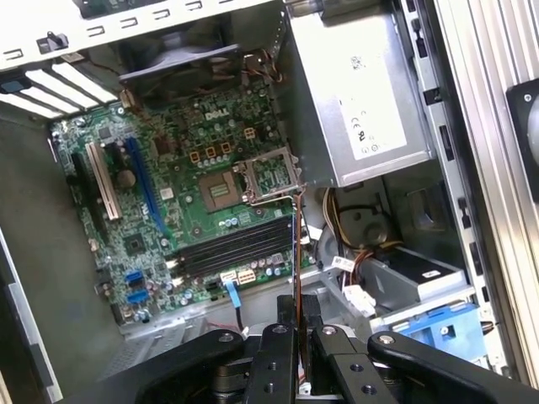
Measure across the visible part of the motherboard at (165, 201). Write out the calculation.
Physical span ≈ 24.8 cm
Endpoints: (83, 226), (295, 164)
Span in pixels = √((295 − 83)² + (226 − 164)²) = 221 px
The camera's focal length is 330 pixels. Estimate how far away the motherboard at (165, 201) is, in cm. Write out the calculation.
Distance from the camera = focal length × physical span ÷ span in pixels = 330 × 24.8 ÷ 221 = 37.0 cm
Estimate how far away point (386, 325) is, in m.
0.256
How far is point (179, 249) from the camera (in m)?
0.377
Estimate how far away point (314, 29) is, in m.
0.243
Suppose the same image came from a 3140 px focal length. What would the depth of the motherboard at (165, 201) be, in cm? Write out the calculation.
Distance from the camera = focal length × physical span ÷ span in pixels = 3140 × 24.8 ÷ 221 = 352.4 cm
